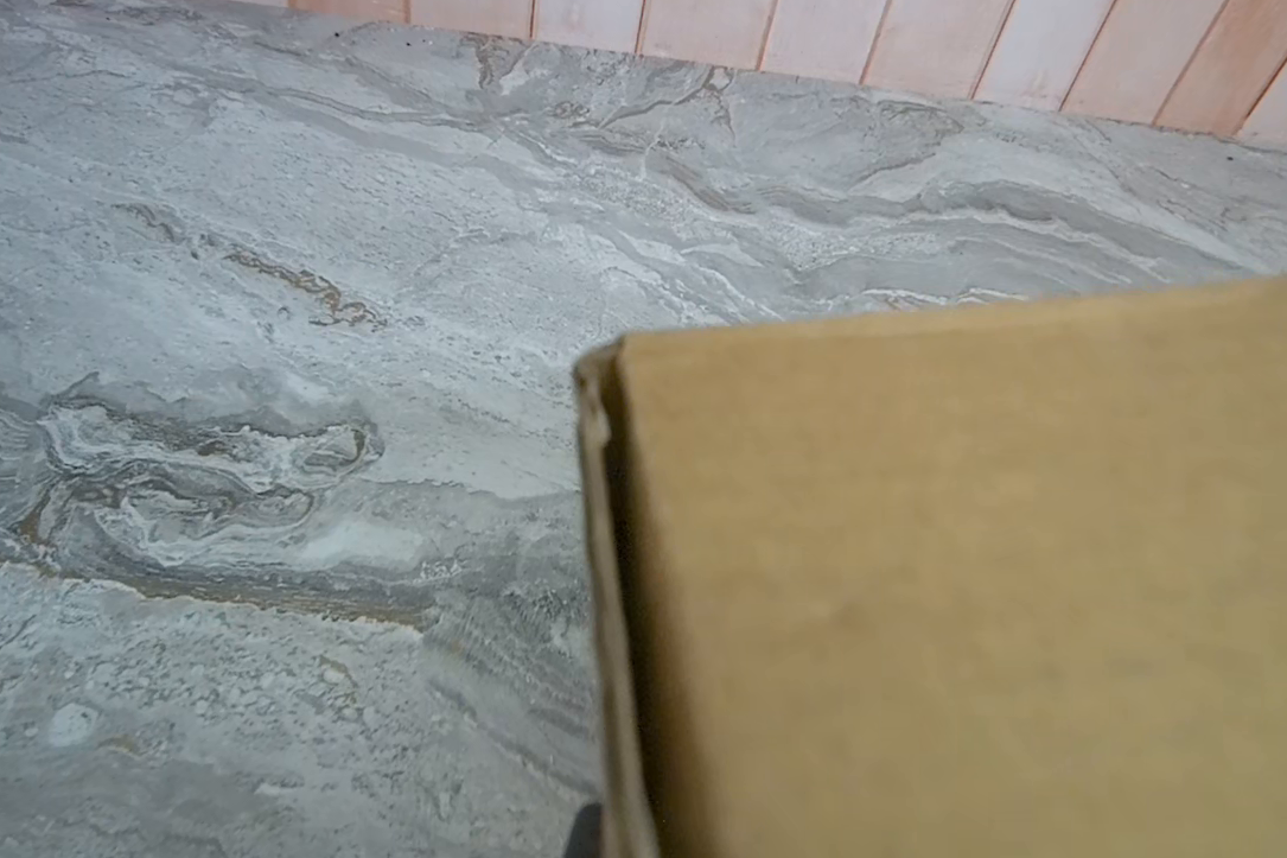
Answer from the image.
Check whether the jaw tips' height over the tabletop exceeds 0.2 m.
Nope.

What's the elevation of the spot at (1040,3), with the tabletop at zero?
Approx. 0.057 m.

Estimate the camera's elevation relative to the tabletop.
Approx. 0.220 m.

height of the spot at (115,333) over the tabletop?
Approx. 0.000 m.

